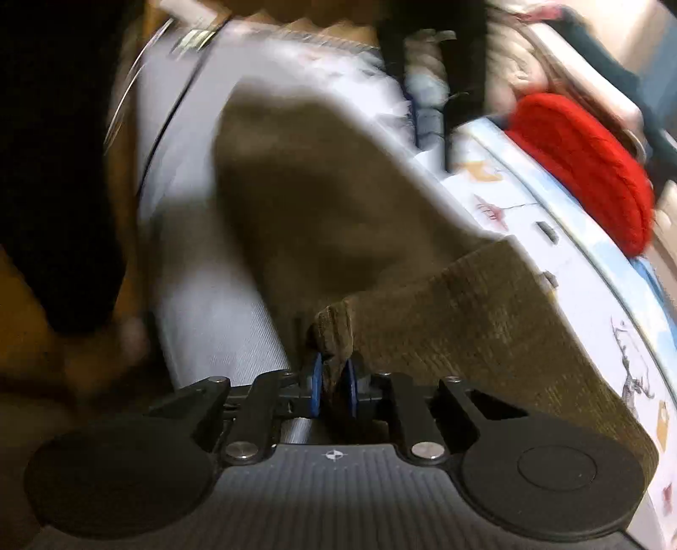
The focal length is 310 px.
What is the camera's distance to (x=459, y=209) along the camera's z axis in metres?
0.366

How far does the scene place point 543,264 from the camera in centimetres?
36.6

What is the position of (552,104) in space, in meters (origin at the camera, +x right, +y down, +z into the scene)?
(0.635, -0.536, 0.660)

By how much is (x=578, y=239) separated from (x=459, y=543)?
690mm

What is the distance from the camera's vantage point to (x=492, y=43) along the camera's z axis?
0.127 m

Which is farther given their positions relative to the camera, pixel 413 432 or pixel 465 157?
pixel 465 157

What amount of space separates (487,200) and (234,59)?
571 millimetres

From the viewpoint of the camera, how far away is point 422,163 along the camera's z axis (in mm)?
414

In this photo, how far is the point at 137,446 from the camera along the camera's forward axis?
0.167 feet

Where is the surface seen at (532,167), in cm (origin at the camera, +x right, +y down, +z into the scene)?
(51.9, -31.5, 68.7)

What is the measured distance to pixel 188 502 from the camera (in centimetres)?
4.0

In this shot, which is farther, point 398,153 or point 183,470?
point 398,153

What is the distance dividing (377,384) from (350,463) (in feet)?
0.152

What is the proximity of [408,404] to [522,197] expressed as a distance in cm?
57.3

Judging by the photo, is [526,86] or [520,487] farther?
[526,86]

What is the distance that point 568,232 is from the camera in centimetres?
51.1

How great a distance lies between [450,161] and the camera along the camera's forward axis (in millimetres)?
191

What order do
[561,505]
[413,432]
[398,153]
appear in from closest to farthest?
[561,505]
[413,432]
[398,153]

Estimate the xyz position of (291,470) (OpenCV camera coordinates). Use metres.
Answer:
(-0.009, 0.035, 0.052)

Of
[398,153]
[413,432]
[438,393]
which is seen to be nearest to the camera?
[413,432]

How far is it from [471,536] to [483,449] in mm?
23

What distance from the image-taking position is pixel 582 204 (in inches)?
27.87

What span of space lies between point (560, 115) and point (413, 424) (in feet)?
3.321
